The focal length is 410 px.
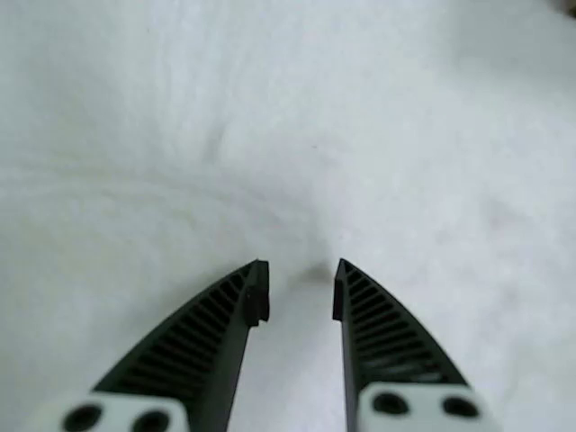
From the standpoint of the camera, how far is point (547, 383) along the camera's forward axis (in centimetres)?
13.2

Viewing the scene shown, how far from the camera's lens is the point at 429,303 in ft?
0.435

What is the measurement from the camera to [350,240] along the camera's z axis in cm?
13.2

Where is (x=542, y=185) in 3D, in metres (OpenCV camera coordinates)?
(0.081, -0.009, 0.130)

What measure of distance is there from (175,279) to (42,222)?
0.048 metres

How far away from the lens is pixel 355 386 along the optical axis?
3.14 inches

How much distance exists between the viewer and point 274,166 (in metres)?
0.132

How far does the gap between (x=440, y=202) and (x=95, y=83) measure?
0.386 ft

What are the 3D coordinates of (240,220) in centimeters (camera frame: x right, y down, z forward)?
(-1.6, 0.2, 13.3)

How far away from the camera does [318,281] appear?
0.437 feet

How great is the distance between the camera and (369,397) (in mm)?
73

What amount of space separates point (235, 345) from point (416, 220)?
6.9 cm

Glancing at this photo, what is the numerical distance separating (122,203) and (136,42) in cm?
5.2

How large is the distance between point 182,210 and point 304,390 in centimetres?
7.2

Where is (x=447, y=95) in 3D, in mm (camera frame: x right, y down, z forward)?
(50, -38, 129)

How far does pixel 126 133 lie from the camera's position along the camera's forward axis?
0.435 ft

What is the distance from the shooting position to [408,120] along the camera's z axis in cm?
13.0

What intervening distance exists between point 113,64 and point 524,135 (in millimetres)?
133
